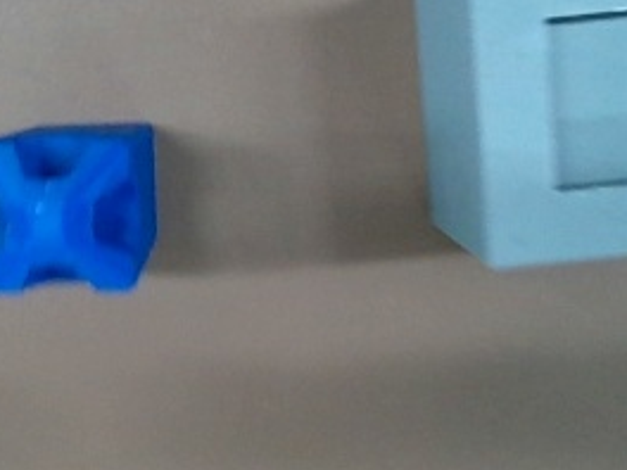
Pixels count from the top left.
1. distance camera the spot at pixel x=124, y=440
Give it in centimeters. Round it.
35 cm
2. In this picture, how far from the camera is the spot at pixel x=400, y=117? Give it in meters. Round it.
0.34 m
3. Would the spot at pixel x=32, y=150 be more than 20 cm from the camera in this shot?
Yes
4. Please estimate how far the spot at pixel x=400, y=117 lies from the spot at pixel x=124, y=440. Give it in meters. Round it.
0.16 m
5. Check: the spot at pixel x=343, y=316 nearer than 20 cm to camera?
No
